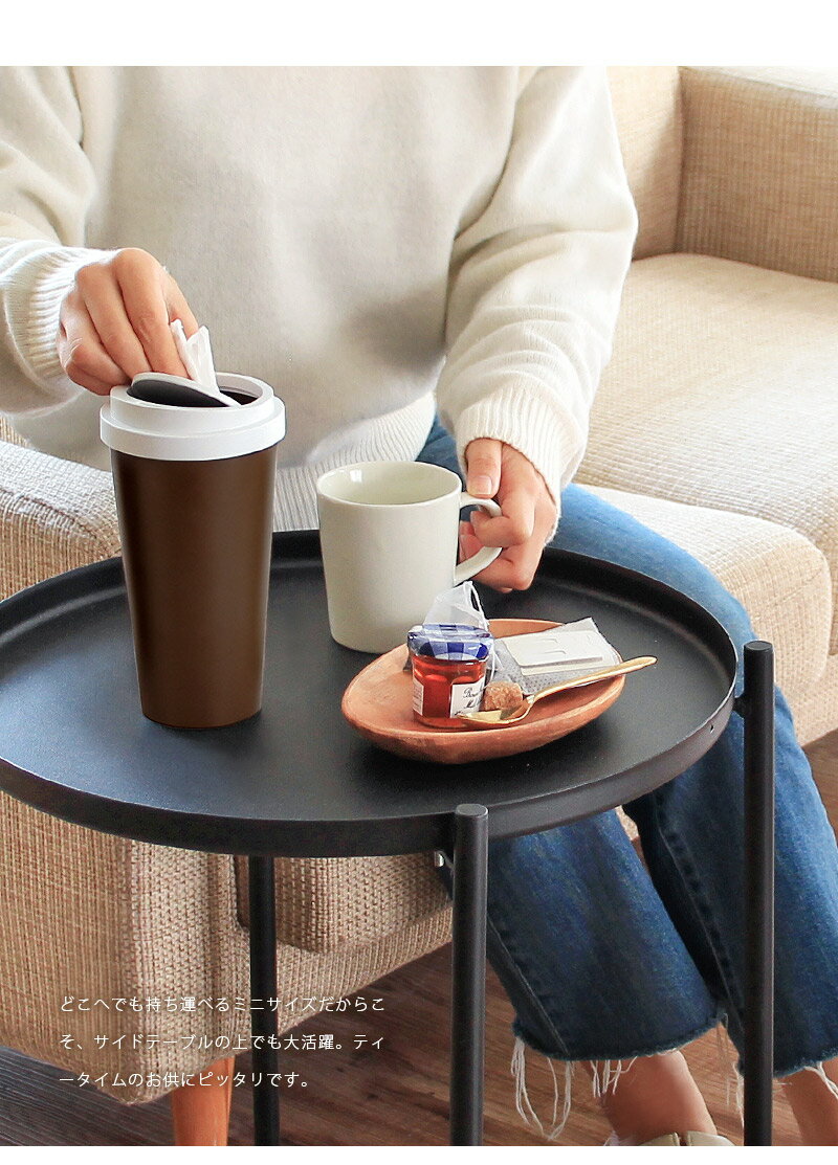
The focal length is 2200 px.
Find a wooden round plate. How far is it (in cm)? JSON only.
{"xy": [465, 744], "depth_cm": 116.4}
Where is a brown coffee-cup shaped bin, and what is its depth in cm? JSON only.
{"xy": [196, 545], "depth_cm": 115.4}
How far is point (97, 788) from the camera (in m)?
1.152
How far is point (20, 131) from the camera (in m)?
1.442
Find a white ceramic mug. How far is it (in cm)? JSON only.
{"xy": [392, 547], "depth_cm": 127.1}
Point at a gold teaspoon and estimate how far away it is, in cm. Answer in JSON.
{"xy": [551, 691], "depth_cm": 120.6}
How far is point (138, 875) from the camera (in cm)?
145.2
